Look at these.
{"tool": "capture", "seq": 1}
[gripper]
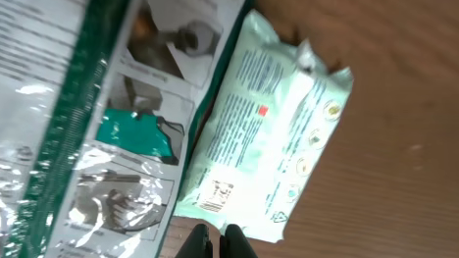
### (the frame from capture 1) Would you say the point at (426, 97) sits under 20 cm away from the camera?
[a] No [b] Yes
a

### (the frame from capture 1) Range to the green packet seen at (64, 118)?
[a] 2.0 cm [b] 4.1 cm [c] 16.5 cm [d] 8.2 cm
c

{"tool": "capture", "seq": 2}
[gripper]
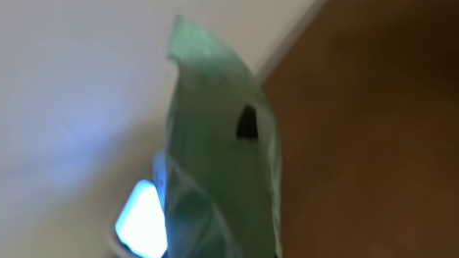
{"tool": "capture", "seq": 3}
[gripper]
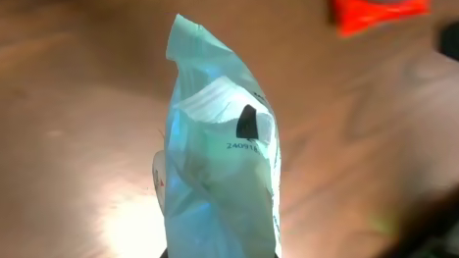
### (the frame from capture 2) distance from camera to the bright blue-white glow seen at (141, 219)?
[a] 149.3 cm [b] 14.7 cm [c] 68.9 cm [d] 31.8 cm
d

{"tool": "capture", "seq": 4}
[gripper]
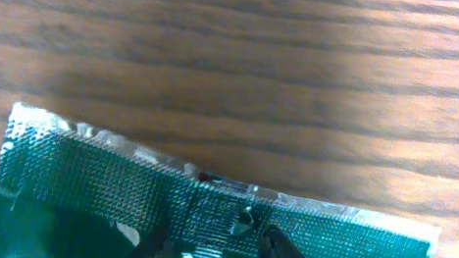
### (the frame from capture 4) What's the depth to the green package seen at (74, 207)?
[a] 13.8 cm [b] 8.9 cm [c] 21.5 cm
b

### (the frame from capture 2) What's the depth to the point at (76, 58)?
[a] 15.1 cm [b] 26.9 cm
b

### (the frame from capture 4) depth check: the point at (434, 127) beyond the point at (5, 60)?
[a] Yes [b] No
a

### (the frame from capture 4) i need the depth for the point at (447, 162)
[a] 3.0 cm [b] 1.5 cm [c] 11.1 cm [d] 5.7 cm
c

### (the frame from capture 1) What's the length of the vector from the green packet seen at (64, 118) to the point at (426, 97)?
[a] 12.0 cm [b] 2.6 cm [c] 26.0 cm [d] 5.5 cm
c

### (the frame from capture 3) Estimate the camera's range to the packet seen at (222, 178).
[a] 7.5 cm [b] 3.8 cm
a

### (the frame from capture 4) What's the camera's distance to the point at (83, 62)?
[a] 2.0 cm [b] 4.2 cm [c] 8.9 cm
c

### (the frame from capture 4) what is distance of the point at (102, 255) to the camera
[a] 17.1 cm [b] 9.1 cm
b

